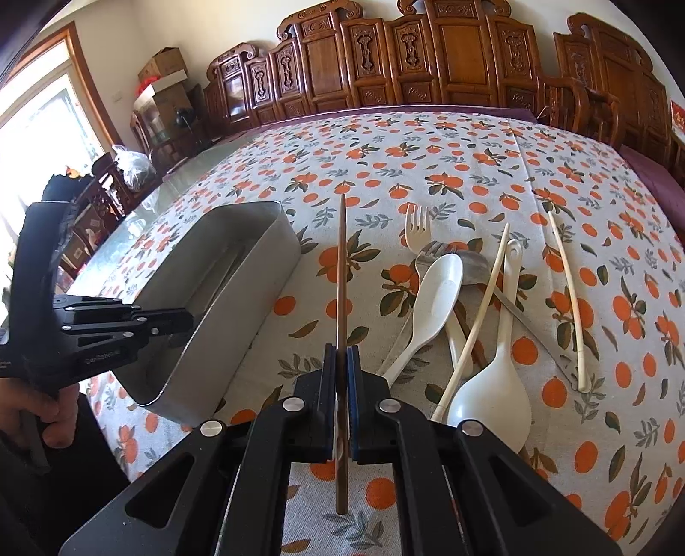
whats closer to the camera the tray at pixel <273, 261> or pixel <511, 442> That would be pixel <511, 442>.
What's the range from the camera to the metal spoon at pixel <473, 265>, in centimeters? Estimated at 18.7 cm.
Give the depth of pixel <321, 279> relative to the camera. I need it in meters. 0.230 m from the camera.
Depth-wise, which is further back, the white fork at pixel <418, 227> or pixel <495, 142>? Pixel <495, 142> is the farther one.
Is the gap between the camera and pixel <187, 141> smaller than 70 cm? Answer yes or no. No.
